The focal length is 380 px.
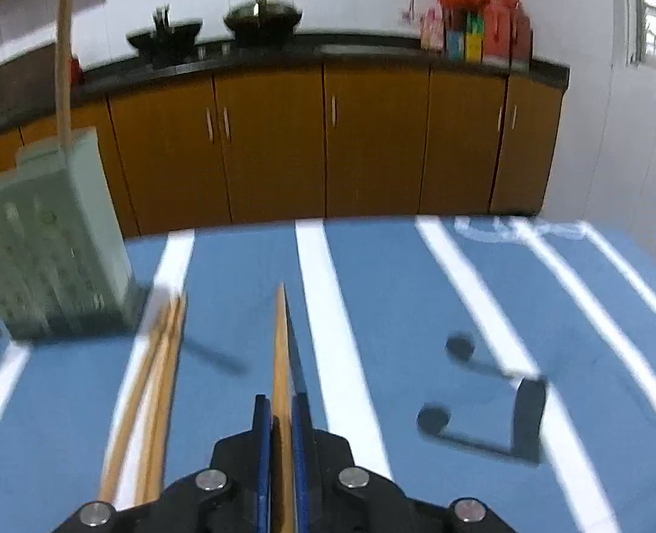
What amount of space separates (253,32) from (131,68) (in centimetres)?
64.5

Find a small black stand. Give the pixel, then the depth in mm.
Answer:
(526, 410), 209 mm

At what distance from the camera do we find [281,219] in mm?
1519

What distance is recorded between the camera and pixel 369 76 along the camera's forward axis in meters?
1.260

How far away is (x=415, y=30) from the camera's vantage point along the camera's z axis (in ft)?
5.497

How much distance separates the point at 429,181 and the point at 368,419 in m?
1.490

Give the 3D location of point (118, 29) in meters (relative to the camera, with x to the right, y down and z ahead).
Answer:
(-0.934, -1.186, 1.326)

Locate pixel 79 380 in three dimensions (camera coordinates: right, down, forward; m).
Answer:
(-0.175, 0.078, 0.215)

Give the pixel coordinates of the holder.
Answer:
[49, 257]

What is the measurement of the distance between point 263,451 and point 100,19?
201.6 centimetres

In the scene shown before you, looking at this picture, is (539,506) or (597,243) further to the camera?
(597,243)

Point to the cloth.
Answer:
[618,405]

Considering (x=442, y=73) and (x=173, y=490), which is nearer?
(x=173, y=490)

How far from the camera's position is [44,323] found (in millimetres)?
236

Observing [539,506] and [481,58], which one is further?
[481,58]

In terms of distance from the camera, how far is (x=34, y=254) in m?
0.202

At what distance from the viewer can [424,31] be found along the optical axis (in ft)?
5.352

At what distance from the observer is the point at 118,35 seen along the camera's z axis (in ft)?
4.402

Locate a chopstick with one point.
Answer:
[282,393]

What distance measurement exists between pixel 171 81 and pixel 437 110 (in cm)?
99.8

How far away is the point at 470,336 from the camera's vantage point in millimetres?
268
